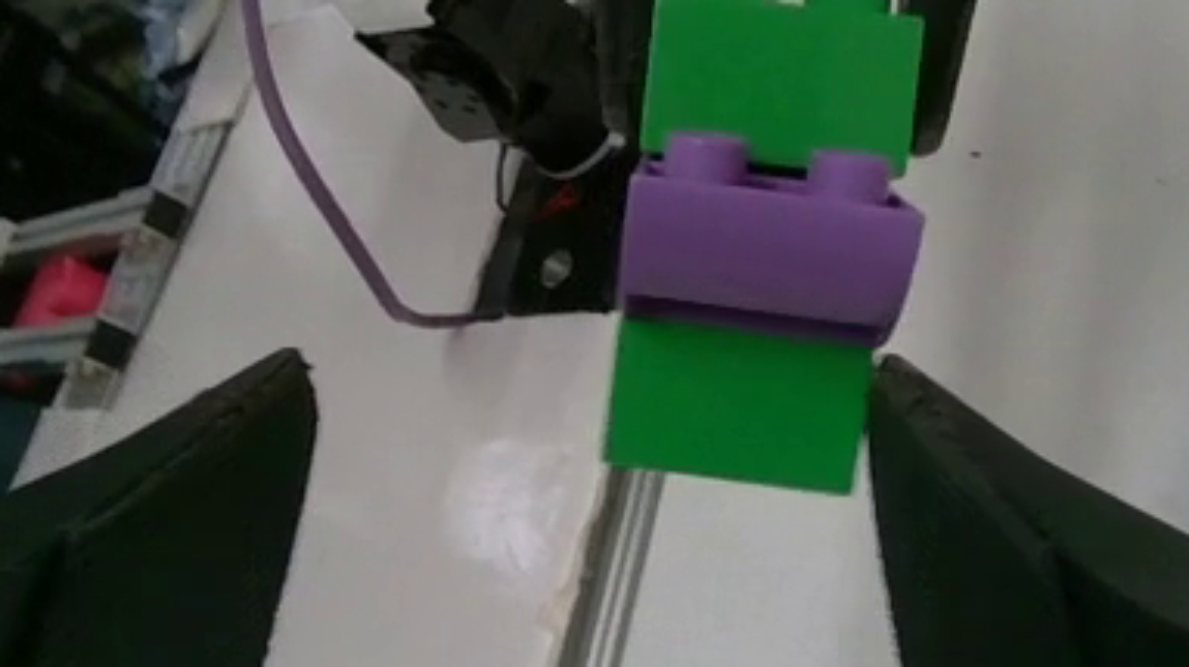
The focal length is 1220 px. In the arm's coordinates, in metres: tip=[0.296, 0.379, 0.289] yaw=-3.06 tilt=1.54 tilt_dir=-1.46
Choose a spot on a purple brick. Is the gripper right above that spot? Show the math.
Purple brick: pixel (765, 240)
Spot straight below the gripper: (597, 382)
Error right in the picture: about 0.030 m
Error up in the picture: about 0.003 m
Picture right, in the arm's axes = (cos(yaw), sin(yaw)) = (cos(-3.06), sin(-3.06)) = (-0.997, -0.082)
Picture up, in the arm's axes = (-sin(yaw), cos(yaw)) = (0.082, -0.997)
Move = error right * picture right + error up * picture up = 0.030 * (-0.997, -0.082) + 0.003 * (0.082, -0.997) = (-0.030, -0.005) m
Target = tip + move = (0.296, 0.379) + (-0.030, -0.005) = (0.266, 0.374) m
Distance to move = sqrt((-0.030)^2 + (-0.005)^2) = 0.030 m
Lined up (within 0.02 m)? 0.030 >= 0.02, so no
